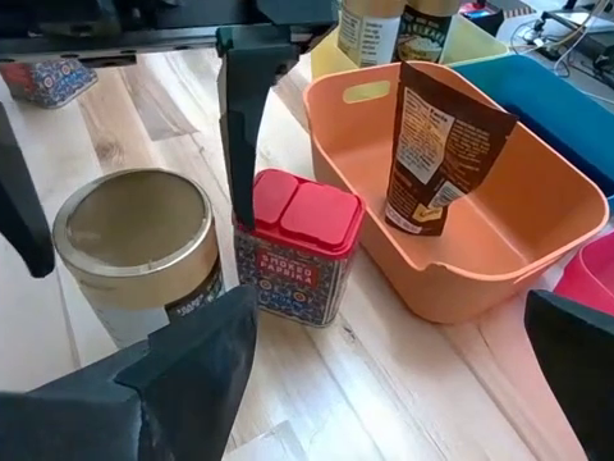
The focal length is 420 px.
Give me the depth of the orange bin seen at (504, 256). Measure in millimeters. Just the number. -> 324
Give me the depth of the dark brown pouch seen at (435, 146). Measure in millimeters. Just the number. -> 273
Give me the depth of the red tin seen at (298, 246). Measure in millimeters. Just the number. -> 208
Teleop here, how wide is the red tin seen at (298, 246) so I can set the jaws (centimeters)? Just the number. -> 6.0
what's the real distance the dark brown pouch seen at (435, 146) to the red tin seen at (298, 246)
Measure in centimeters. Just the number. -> 12.1
